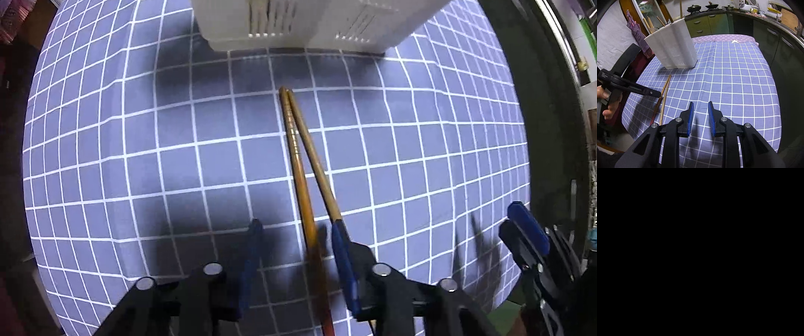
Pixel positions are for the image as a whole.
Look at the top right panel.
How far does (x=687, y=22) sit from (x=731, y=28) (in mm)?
883

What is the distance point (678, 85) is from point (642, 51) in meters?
1.435

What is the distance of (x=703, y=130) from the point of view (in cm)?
14.4

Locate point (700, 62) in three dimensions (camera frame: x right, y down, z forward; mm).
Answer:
(3, -81, 268)

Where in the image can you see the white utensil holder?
(673,47)

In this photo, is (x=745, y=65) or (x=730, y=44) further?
(x=730, y=44)

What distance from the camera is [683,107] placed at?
18.8 cm

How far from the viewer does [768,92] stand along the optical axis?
5.62 inches

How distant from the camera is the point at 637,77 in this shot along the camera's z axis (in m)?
1.098

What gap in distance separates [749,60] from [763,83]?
0.097 meters

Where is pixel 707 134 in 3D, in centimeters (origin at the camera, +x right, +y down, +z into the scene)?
(1.5, 9.8, 13.8)

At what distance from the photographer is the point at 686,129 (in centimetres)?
6.7

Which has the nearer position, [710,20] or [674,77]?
[674,77]

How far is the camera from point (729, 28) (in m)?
1.256

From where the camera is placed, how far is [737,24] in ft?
2.935

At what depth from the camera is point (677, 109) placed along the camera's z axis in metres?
0.188

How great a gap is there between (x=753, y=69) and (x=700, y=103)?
7.15 inches

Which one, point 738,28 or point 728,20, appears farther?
point 728,20
